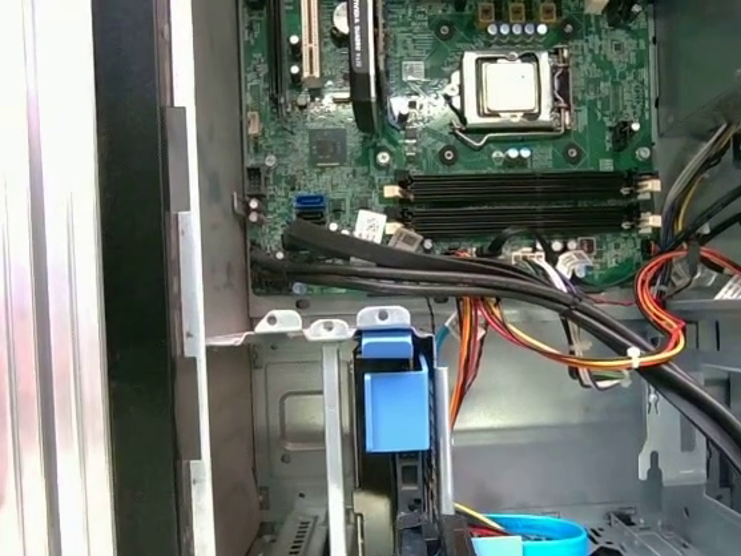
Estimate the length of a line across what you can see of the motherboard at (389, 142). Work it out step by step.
Actual span ≈ 24.6 cm
Opposite edges: (245, 142), (651, 142)
Apparent span = 651 - 245 = 406 px
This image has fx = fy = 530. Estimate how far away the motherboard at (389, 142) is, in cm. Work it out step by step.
Distance = focal length · actual span / apparent span = 530 · 24.6 / 406 = 32.1 cm
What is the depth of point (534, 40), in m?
0.314
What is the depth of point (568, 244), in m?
0.307
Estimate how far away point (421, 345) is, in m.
0.182
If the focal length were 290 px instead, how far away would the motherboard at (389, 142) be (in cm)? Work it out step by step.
Distance = focal length · actual span / apparent span = 290 · 24.6 / 406 = 17.6 cm
